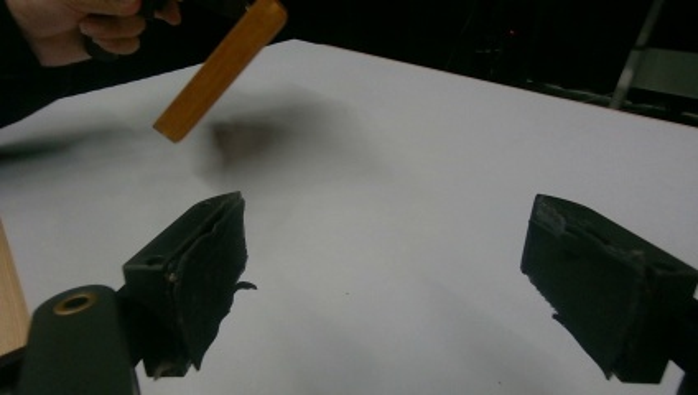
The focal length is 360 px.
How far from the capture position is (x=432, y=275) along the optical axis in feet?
0.705

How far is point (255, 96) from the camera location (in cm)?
47.3

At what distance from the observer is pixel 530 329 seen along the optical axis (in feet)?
0.599

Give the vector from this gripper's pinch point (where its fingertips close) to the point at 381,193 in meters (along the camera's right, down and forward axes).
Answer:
(0.017, -0.010, 0.171)

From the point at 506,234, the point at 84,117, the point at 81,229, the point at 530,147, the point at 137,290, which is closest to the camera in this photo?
the point at 137,290

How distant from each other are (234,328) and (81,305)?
14.3cm

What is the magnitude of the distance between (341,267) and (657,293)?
17.5cm

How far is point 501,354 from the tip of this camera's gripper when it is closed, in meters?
0.113

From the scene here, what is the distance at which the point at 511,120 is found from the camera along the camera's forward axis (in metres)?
0.378

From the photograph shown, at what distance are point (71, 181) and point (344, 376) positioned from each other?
31.0 cm

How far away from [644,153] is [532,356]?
0.249m

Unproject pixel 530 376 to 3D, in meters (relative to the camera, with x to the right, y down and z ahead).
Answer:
(0.084, 0.083, 0.164)

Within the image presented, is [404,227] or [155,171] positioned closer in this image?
[404,227]

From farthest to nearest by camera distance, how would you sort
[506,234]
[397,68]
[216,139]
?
[397,68] > [216,139] > [506,234]

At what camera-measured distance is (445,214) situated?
25.9cm

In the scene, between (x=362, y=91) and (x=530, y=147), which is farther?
(x=362, y=91)

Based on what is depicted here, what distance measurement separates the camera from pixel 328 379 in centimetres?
16.7

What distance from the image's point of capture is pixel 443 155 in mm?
327

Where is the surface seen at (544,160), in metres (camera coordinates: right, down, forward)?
(0.171, -0.032, 0.311)

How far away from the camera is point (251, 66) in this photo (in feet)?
1.917

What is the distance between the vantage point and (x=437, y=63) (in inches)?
65.08

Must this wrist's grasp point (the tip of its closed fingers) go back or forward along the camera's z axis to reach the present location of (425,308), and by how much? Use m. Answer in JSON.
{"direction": "forward", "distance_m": 0.084}

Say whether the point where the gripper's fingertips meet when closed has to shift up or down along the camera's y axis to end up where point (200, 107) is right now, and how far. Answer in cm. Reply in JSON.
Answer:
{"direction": "up", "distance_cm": 6.7}

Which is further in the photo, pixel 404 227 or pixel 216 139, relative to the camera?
pixel 216 139

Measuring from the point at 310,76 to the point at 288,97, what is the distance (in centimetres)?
8.5

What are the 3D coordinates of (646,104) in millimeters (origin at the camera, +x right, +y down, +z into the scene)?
(1300, -405, 1550)

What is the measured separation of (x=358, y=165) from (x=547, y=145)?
0.585 ft
